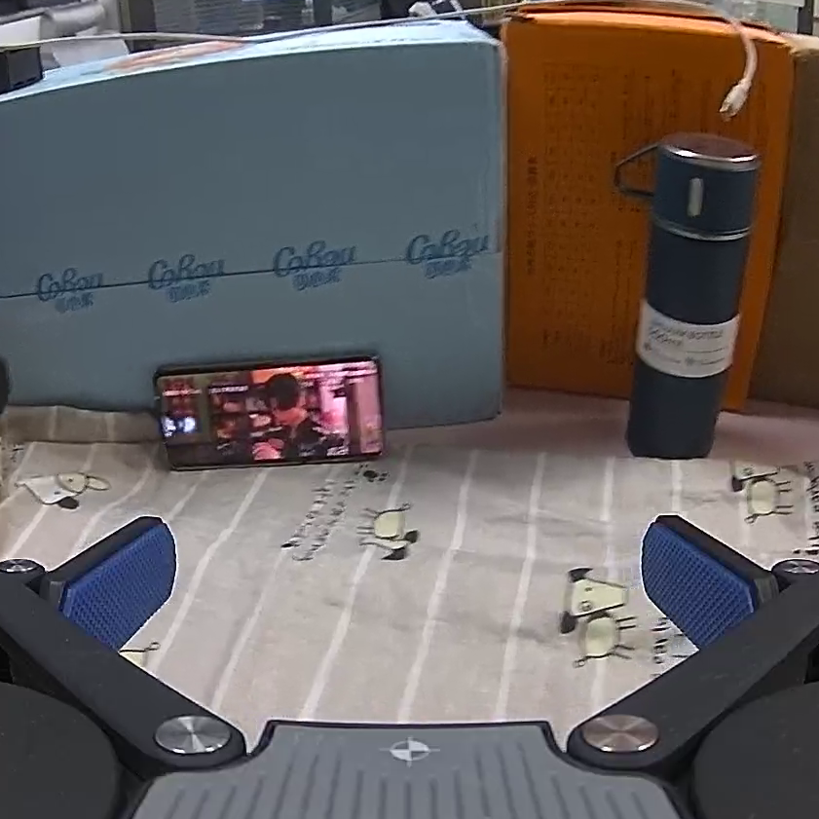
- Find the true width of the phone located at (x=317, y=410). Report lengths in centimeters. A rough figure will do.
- About 7 centimeters
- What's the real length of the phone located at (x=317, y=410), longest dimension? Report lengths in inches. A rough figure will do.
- About 6 inches
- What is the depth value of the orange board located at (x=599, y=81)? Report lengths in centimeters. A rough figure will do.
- About 45 centimeters
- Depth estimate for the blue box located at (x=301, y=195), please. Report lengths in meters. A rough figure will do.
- About 0.44 meters
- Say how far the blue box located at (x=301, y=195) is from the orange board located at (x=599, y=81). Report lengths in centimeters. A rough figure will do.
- About 21 centimeters
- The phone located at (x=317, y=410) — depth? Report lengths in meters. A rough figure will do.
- About 0.49 meters
